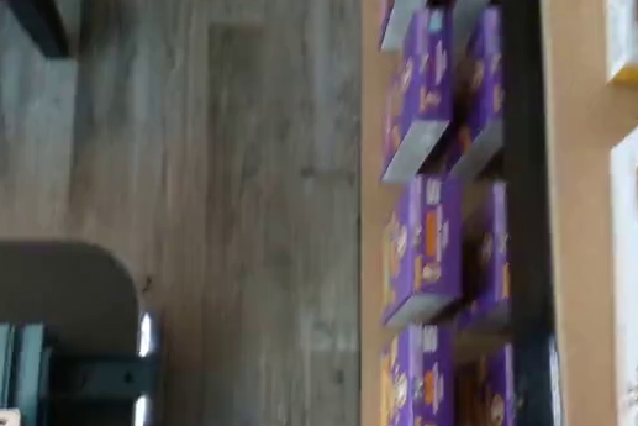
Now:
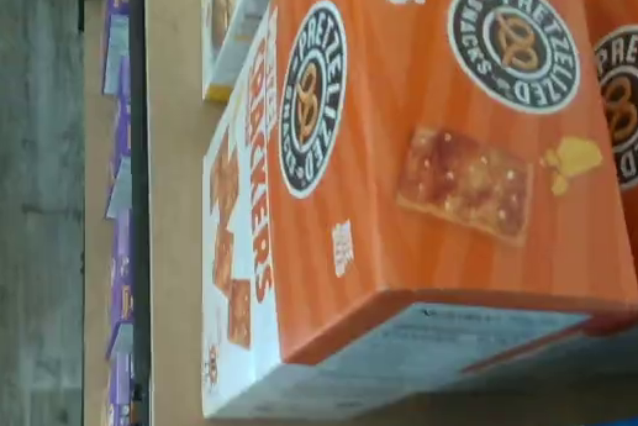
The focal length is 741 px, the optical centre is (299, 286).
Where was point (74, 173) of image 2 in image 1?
[348, 136]
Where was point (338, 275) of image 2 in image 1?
out of view
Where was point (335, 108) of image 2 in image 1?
out of view
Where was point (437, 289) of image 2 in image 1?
out of view
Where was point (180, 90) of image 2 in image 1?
[581, 72]
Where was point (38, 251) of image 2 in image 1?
[316, 215]
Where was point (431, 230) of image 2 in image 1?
out of view
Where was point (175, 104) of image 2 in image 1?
[575, 88]
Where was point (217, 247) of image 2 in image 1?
out of view
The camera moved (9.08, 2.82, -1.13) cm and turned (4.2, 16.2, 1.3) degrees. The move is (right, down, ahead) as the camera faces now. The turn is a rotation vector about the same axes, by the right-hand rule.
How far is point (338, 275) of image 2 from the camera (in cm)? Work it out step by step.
Same point in image 1: out of view, so can't triangulate
Estimated depth ≈ 19.0 cm
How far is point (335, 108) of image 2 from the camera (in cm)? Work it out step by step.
Same point in image 1: out of view, so can't triangulate
Estimated depth ≈ 19.8 cm
